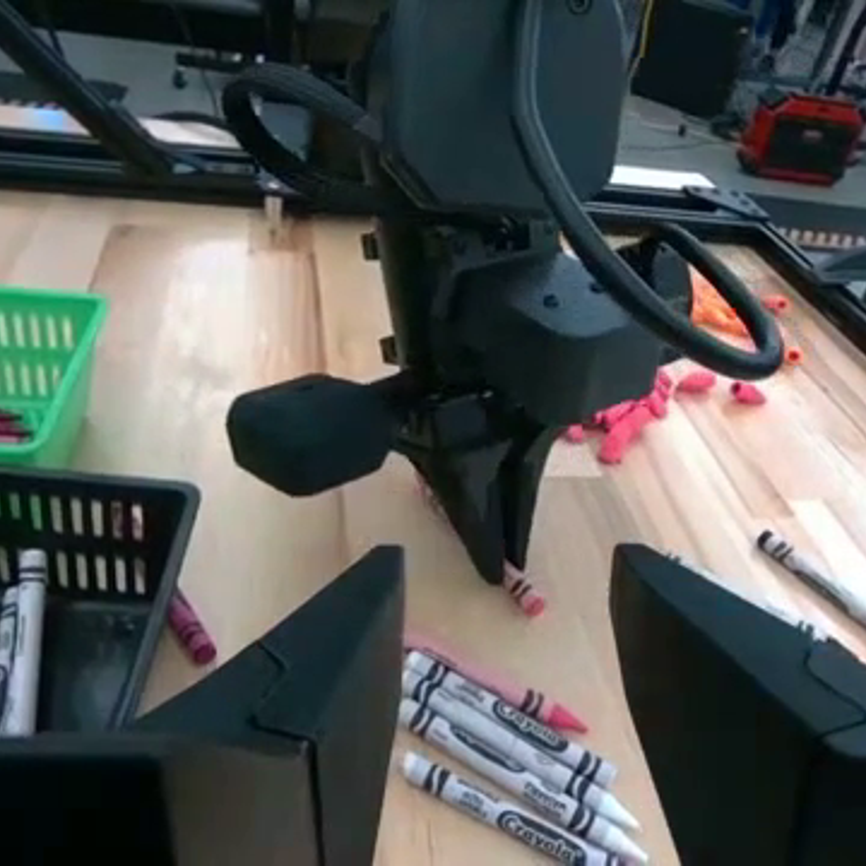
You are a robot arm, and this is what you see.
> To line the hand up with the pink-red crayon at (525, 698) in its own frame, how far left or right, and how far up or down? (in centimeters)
Go 2 centimeters to the right and 13 centimeters down.
